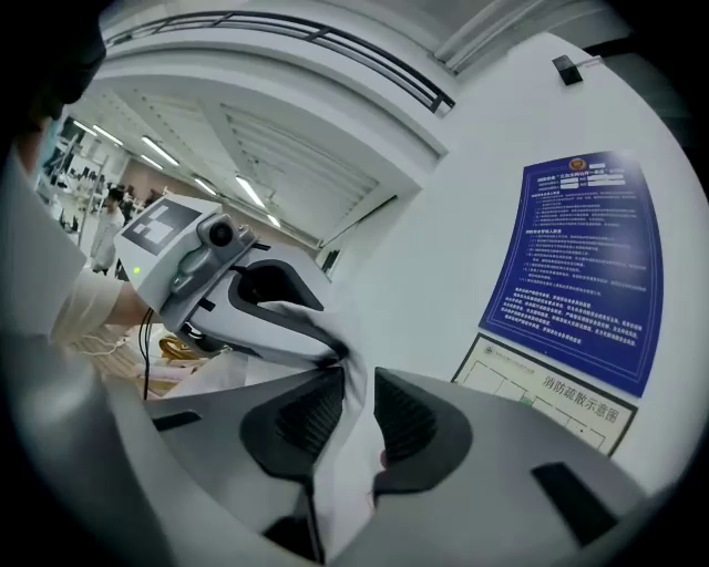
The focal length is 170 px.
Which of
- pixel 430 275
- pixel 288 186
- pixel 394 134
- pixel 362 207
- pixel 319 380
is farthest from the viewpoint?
pixel 288 186

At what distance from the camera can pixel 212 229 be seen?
9.6 centimetres

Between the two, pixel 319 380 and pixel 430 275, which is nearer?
pixel 319 380

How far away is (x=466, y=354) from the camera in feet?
0.934

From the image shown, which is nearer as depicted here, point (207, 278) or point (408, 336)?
point (207, 278)

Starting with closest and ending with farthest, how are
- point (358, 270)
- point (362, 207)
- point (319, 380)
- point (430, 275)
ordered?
point (319, 380) → point (430, 275) → point (358, 270) → point (362, 207)

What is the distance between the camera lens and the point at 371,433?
37.5cm

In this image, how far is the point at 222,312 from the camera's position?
8.8 centimetres

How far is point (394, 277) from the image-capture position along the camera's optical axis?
689mm

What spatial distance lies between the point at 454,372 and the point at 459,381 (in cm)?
2.1

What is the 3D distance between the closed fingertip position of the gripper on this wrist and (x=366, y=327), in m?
0.614

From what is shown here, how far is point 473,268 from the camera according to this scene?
0.362 metres

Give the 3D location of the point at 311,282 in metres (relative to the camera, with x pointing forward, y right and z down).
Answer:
(0.112, -0.033, -0.001)

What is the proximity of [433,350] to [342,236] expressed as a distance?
2.927 m

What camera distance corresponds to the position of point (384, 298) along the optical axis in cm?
67.8

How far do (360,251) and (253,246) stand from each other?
1.282m

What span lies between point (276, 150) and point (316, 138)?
114.3cm

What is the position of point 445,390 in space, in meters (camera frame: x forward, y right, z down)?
(0.070, 0.043, 0.052)

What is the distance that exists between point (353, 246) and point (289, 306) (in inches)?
65.12

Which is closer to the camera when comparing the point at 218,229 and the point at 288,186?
the point at 218,229

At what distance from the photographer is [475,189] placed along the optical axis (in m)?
0.458

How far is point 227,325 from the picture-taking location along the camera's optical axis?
8.4 cm

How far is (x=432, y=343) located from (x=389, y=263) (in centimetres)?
49.7

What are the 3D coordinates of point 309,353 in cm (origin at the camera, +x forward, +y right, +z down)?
(8.2, -2.6, 3.6)

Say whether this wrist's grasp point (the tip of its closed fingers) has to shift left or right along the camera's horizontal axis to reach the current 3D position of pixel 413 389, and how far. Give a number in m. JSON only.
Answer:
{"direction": "right", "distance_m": 0.035}

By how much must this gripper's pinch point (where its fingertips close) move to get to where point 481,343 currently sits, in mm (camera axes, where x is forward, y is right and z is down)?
(163, 239, 59)

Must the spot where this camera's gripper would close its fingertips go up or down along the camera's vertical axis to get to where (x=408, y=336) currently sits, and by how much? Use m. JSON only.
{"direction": "down", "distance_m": 0.094}
